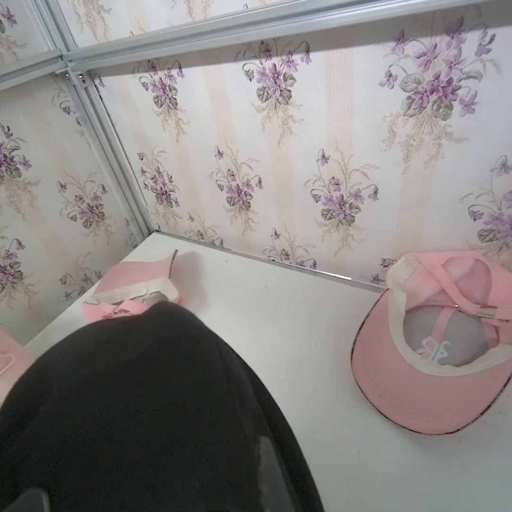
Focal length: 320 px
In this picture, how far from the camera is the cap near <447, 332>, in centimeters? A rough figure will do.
45 centimeters.
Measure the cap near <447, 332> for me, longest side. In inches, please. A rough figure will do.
10 inches.
